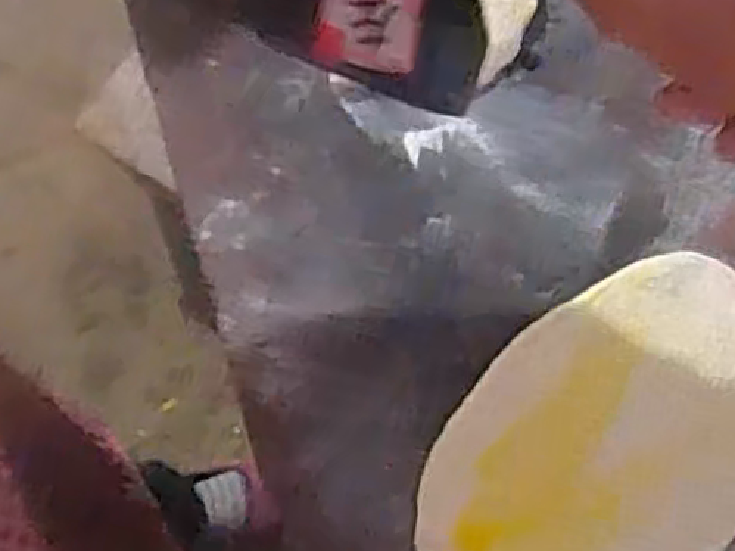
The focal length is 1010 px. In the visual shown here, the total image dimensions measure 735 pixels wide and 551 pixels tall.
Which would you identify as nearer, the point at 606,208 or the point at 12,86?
the point at 606,208

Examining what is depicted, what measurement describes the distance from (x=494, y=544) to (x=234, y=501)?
0.782 meters

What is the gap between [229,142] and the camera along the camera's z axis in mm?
436

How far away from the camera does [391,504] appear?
14.82 inches

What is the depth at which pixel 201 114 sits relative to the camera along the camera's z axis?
1.453ft

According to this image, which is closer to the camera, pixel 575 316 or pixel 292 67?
pixel 575 316

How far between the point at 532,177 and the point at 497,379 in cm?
9.0

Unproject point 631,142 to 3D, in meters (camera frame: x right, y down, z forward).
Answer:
(0.112, -0.057, 0.419)

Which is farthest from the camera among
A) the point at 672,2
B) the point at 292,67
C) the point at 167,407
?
the point at 167,407

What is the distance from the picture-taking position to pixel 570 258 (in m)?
0.404

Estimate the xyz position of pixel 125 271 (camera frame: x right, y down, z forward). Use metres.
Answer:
(-0.298, -0.005, 1.293)

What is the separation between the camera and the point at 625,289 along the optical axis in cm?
39.3

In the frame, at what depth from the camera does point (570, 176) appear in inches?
16.41

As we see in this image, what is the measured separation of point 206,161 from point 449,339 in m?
0.130

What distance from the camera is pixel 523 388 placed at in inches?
15.12

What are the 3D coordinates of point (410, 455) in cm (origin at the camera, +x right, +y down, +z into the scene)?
(1.7, 6.8, 38.1)

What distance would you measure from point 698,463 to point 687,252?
0.282 feet

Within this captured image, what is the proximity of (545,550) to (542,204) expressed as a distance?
140 mm

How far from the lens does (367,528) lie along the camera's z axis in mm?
378

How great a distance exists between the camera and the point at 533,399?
38.2cm

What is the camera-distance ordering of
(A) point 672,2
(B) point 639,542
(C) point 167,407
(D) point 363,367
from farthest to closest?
(C) point 167,407, (D) point 363,367, (B) point 639,542, (A) point 672,2

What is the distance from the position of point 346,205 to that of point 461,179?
49mm

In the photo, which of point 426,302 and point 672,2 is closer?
point 672,2
